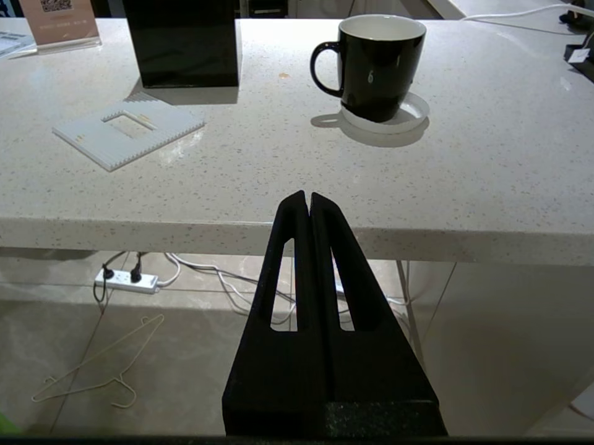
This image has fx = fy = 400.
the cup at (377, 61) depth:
42.7 cm
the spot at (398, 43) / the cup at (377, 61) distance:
2.6 cm
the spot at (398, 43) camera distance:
41.4 cm
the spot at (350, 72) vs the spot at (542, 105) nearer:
the spot at (350, 72)
